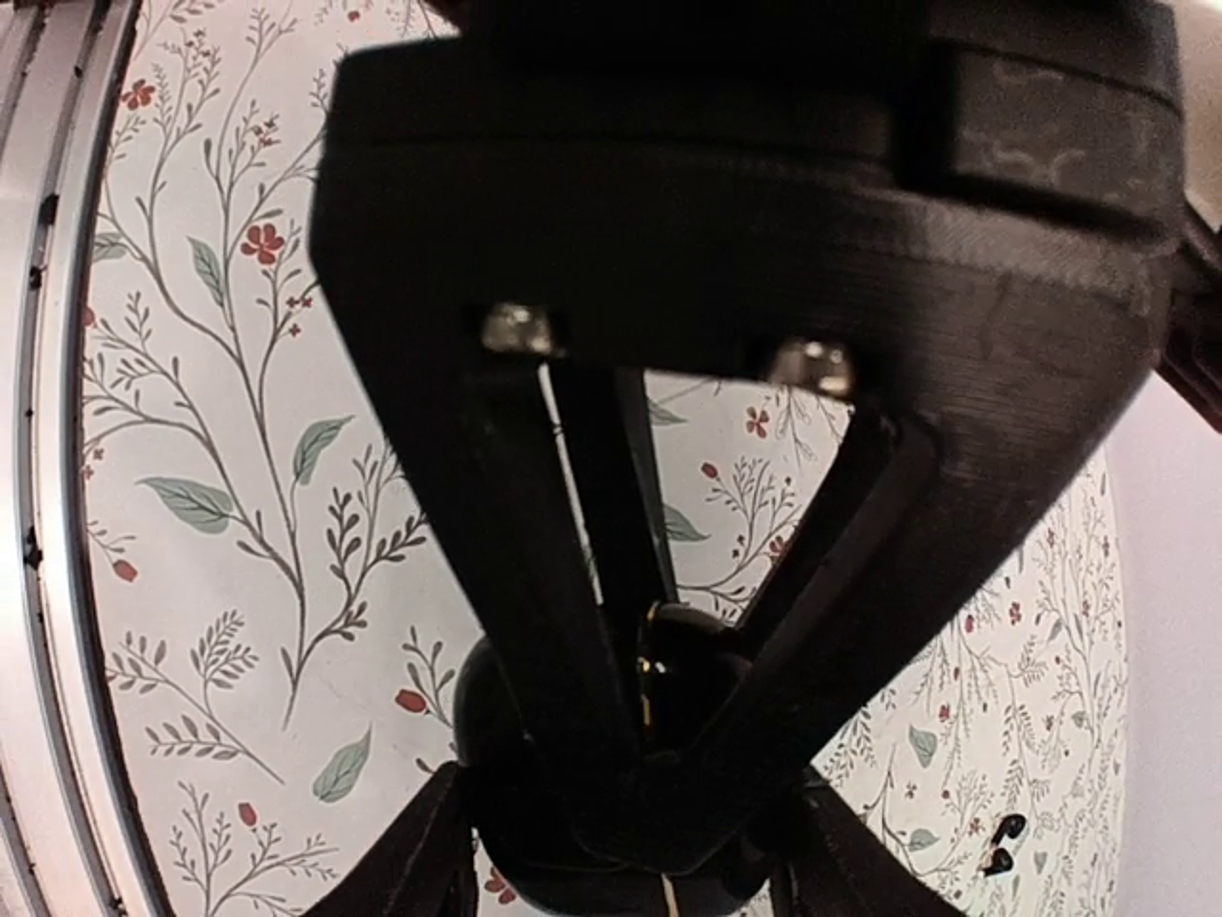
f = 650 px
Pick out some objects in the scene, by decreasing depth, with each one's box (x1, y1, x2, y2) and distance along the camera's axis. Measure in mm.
1. small black object: [991, 814, 1027, 846], 329 mm
2. small black object: [983, 848, 1014, 877], 320 mm

